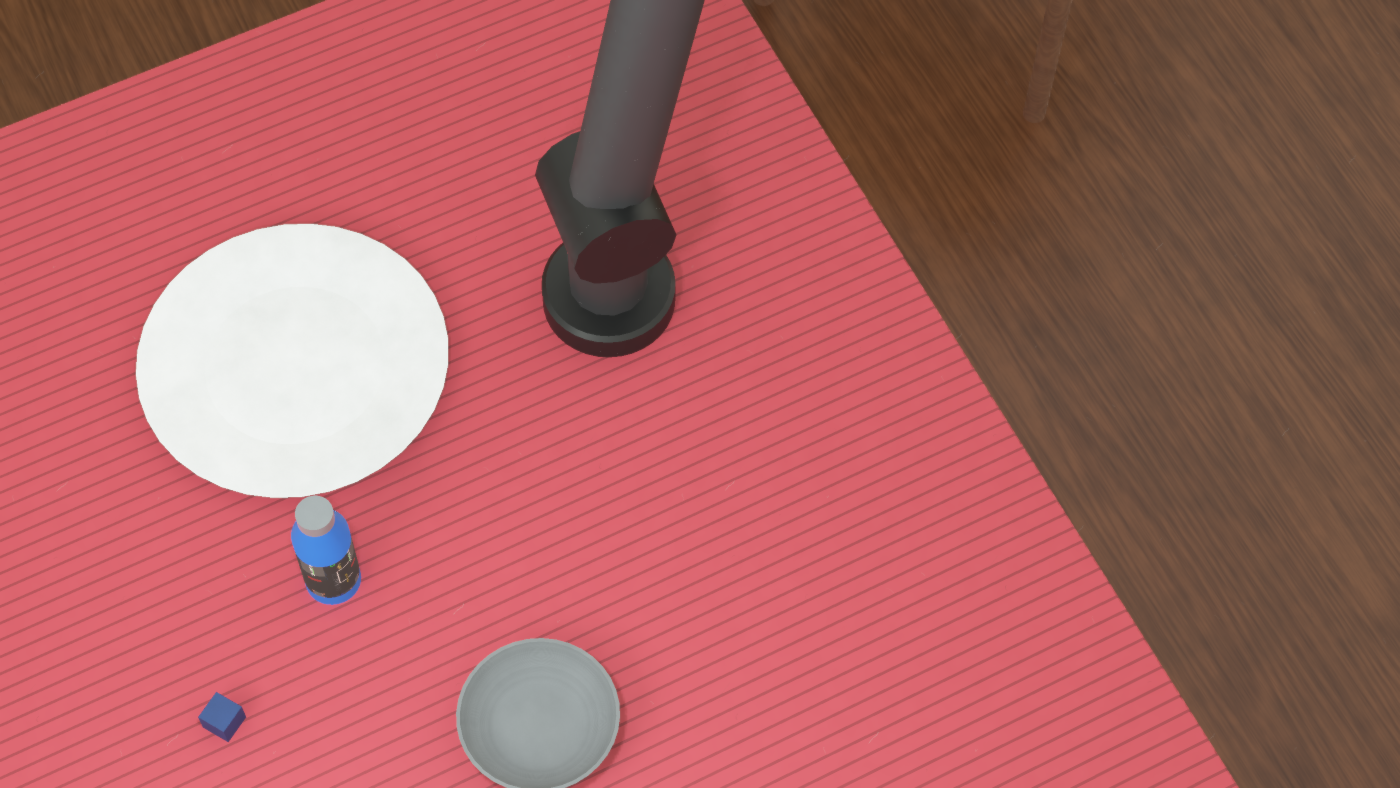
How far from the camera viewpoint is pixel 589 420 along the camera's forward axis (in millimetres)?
2194

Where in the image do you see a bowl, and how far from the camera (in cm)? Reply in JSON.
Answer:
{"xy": [538, 714], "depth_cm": 206.5}

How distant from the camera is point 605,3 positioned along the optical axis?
2.40 meters

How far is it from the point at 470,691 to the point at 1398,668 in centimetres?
125.1

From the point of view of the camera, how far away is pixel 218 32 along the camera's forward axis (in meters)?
3.23

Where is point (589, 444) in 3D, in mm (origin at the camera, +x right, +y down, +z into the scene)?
(-95, 43, 2183)

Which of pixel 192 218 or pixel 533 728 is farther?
pixel 192 218

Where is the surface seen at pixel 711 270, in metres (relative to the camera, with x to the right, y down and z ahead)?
(0.010, -0.110, 2.265)

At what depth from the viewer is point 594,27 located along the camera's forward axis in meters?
2.38

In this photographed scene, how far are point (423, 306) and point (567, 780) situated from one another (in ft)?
1.50

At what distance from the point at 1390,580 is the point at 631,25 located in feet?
4.63

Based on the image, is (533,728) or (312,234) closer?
(533,728)

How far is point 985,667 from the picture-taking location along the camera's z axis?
6.867ft

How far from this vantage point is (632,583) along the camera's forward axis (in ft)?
6.97

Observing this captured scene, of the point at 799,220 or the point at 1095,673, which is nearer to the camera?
the point at 1095,673

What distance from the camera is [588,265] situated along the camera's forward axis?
6.830 feet

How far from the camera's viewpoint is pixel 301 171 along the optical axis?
230.8 cm

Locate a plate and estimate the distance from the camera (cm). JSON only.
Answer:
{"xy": [292, 360], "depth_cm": 221.3}

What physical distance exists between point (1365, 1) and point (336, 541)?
1801 mm
